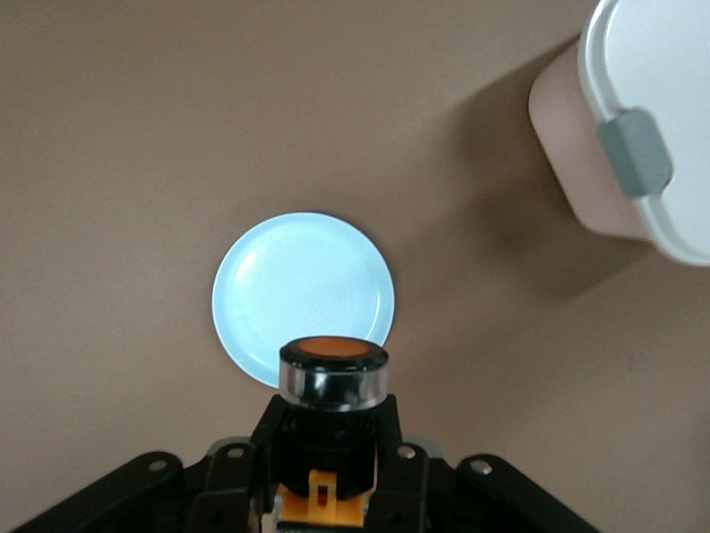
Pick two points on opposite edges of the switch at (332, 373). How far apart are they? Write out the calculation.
True size ~ 3.4 cm
Opposite edges: (280, 372), (388, 376)
Size in pixels = sqrt((388 - 280)**2 + (376 - 372)**2) = 108 px
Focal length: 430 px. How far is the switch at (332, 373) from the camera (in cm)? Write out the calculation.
Distance from the camera = focal length * true size / size in pixels = 430 * 3.4 / 108 = 13.5 cm
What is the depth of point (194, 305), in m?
0.445
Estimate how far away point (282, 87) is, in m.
0.432
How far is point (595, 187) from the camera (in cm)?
40.1
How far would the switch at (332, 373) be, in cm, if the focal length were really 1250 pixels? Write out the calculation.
Distance from the camera = focal length * true size / size in pixels = 1250 * 3.4 / 108 = 39.4 cm
